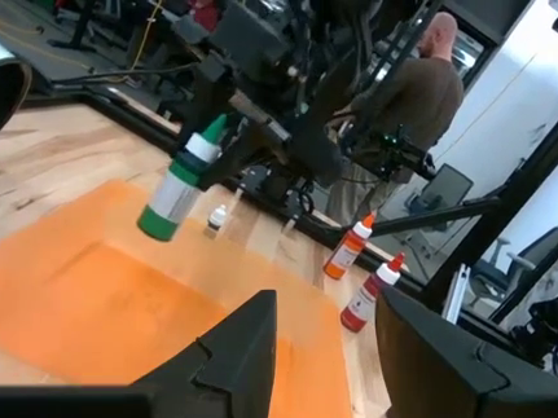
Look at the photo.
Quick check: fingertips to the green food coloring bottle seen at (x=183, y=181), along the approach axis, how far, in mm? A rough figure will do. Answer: Approx. 250 millimetres.
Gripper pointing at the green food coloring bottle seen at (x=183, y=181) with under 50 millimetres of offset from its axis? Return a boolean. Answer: False
